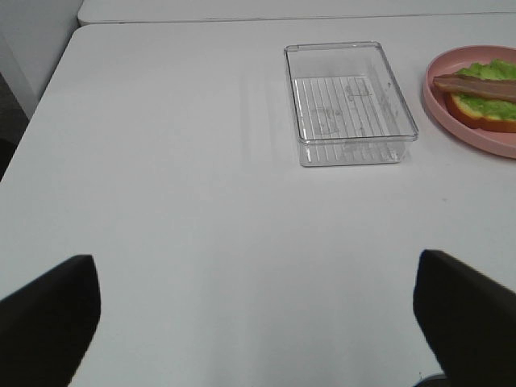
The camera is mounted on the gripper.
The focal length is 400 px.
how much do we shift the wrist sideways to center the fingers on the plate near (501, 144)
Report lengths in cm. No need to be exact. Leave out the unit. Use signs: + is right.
28

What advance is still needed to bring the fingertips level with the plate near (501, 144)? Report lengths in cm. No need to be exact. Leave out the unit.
34

